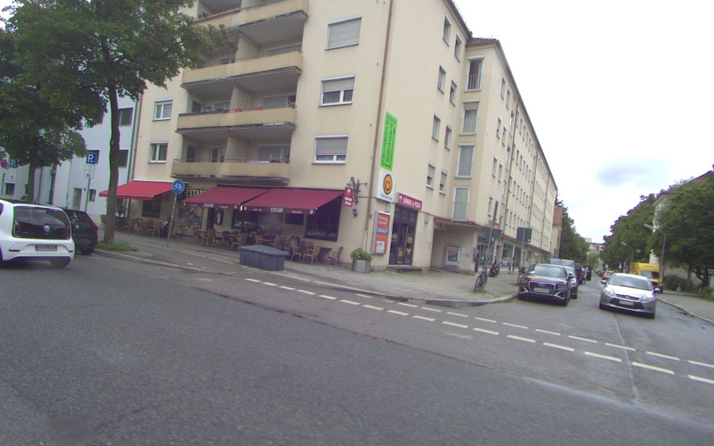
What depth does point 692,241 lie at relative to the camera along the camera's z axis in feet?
122

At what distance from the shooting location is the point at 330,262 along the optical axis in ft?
63.6

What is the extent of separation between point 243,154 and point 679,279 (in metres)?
54.2

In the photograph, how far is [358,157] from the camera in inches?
750

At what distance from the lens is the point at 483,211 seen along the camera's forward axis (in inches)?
1077

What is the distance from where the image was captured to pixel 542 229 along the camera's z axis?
5969 centimetres

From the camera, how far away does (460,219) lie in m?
26.5

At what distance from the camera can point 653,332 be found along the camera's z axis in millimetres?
11176

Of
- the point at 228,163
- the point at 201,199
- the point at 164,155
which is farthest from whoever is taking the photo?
the point at 164,155

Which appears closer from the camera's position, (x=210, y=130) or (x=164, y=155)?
(x=210, y=130)

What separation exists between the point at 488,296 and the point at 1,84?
2308 cm

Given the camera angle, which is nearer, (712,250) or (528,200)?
(712,250)

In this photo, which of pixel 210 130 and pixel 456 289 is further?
pixel 210 130

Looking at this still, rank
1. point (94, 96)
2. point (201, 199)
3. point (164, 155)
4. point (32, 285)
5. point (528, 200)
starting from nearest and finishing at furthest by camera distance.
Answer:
point (32, 285)
point (94, 96)
point (201, 199)
point (164, 155)
point (528, 200)

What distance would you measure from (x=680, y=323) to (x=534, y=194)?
120ft

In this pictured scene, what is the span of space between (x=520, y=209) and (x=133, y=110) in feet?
114

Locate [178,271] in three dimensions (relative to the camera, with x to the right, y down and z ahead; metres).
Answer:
(-5.42, 1.43, 12.51)

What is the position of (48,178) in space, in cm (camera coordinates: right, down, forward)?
(-2619, -362, 3527)

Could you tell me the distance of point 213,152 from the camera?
26.6 meters

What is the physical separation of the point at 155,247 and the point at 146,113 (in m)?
14.5

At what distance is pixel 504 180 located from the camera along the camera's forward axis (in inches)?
1275

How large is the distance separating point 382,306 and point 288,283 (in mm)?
3739

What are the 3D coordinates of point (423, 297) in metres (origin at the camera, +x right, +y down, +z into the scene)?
(2.10, 2.29, 13.00)
